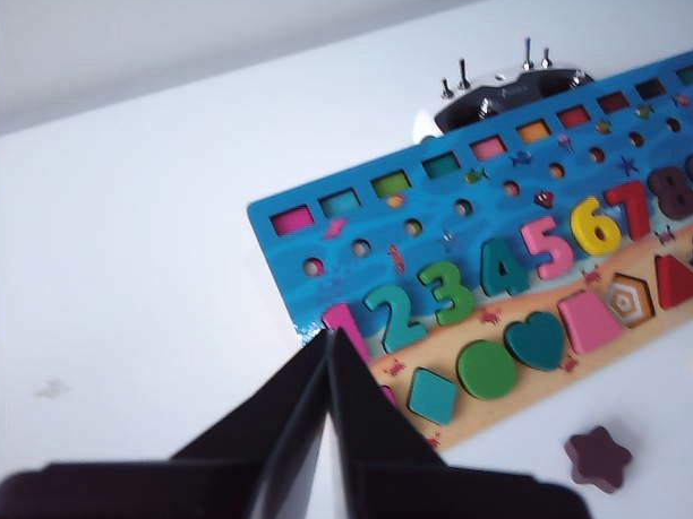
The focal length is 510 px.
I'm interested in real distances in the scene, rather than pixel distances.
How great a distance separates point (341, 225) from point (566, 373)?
175mm

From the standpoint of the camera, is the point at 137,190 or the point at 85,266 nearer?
the point at 85,266

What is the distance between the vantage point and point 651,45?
526 millimetres

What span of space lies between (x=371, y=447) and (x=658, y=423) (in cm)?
31.9

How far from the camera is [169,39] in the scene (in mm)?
484

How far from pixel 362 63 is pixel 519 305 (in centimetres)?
29.2

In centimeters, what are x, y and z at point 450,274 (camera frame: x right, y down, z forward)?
(6.8, 1.0, 33.7)

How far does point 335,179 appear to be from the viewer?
35.4 centimetres

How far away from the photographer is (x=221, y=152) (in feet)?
1.485

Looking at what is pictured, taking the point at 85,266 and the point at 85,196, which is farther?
the point at 85,196

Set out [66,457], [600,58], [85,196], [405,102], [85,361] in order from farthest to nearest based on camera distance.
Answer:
[600,58], [405,102], [85,196], [85,361], [66,457]

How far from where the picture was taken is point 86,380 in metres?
0.337

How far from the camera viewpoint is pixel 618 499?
29.2 centimetres

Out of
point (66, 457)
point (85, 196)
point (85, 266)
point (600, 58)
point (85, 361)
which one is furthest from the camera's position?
point (600, 58)

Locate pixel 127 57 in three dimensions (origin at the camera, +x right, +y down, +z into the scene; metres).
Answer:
(-0.203, -0.189, 0.486)

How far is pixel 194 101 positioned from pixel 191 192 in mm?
112

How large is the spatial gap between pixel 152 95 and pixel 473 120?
0.995 feet

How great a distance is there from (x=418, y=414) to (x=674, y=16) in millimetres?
540

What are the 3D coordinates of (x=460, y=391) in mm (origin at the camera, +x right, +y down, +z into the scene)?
(71, 83, 320)

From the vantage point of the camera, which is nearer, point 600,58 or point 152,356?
point 152,356

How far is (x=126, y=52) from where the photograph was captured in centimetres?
48.3

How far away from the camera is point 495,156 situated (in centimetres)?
37.7

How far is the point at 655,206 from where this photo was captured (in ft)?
1.247
